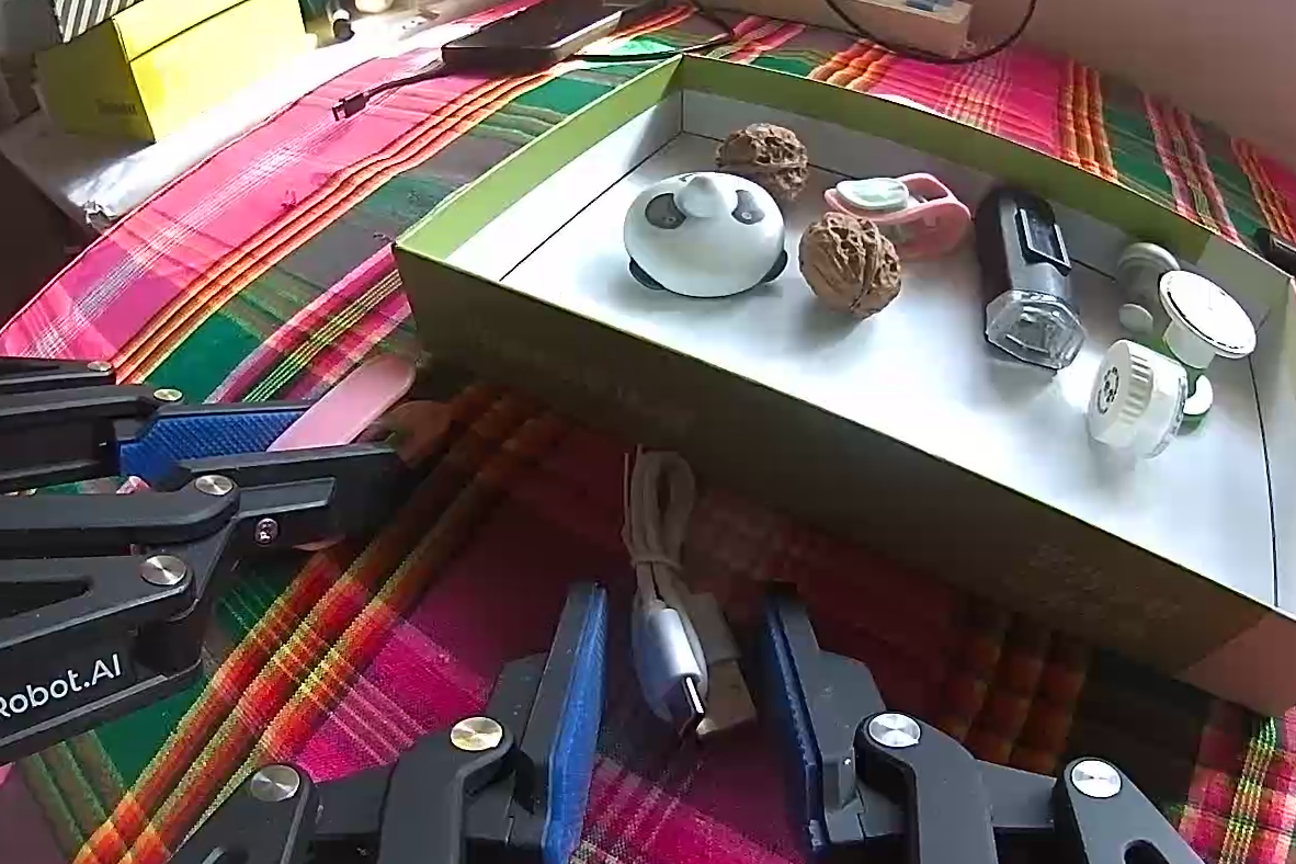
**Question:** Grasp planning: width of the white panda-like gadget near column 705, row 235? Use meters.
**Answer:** approx. 0.045 meters

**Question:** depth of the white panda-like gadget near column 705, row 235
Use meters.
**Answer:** approx. 0.176 meters

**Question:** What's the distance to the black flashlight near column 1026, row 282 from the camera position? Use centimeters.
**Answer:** approx. 16.1 centimeters

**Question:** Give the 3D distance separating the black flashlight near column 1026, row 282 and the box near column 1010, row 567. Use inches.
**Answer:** approx. 3.4 inches

